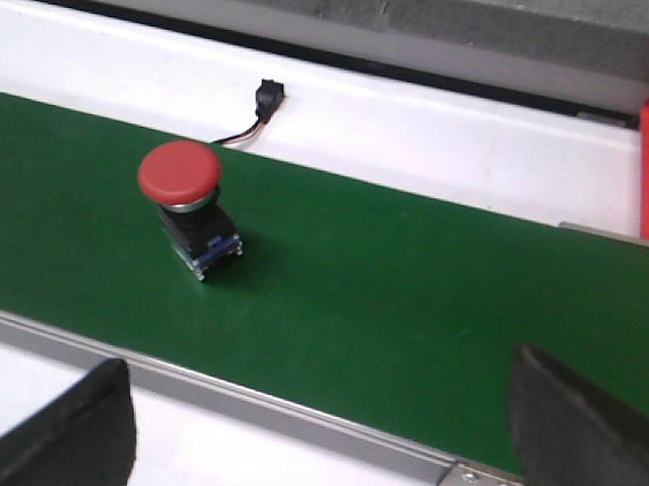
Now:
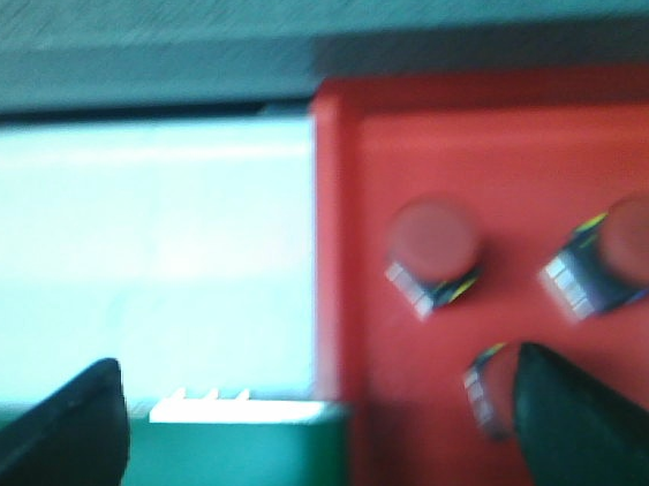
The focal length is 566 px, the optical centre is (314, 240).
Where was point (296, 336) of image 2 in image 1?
hidden
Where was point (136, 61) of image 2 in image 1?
[549, 39]
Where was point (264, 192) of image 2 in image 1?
[576, 161]
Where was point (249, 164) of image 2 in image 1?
[565, 142]
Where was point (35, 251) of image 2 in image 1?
[397, 152]
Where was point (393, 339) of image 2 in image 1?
out of view
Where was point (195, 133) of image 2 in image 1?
[525, 115]
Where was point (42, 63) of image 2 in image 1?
[484, 25]
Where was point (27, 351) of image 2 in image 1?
hidden
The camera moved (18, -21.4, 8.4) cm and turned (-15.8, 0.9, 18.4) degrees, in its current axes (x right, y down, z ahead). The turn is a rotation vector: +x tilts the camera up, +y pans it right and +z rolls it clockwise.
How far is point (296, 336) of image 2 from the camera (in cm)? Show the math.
Same point in image 1: hidden, so can't triangulate
Depth ≈ 30.0 cm
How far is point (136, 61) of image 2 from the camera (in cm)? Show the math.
Same point in image 1: (549, 39)
Lens distortion: small
Corrected for the turn = (549, 39) rotated by (15.8, -0.9, -18.4) degrees = (463, -236)
Parallax in x = 463 − 136 = 327 px
Pixels from centre = 463 − 314 = 149 px
Depth = (focal length × move right − pixels from centre × move ahead) ÷ parallax = (566 × 18 − 149 × 8.4) ÷ 327 = (10188 − 1251.6) ÷ 327 = 8936.4 ÷ 327 = 27.3 cm
